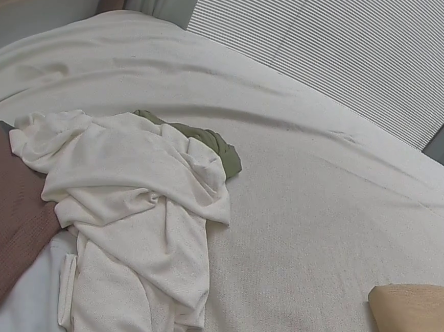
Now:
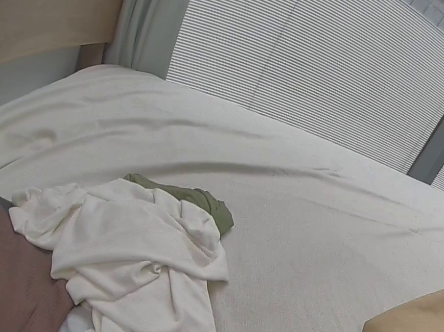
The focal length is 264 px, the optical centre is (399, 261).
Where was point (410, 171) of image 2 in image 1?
[425, 149]
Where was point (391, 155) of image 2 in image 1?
[406, 131]
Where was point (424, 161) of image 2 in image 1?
[439, 142]
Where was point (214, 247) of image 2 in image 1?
[218, 187]
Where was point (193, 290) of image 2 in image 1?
[190, 226]
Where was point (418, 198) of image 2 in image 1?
[431, 175]
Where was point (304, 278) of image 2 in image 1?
[309, 233]
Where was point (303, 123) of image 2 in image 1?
[322, 87]
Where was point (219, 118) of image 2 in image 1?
[238, 70]
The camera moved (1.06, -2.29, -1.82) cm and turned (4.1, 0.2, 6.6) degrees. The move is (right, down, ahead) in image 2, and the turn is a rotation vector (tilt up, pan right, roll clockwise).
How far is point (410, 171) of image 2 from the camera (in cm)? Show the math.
In image 1: (425, 149)
Lens distortion: too large to triangulate
Estimated depth ~ 149.7 cm
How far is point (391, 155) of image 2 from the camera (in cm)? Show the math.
In image 1: (406, 131)
Lens distortion: too large to triangulate
Estimated depth ~ 136.6 cm
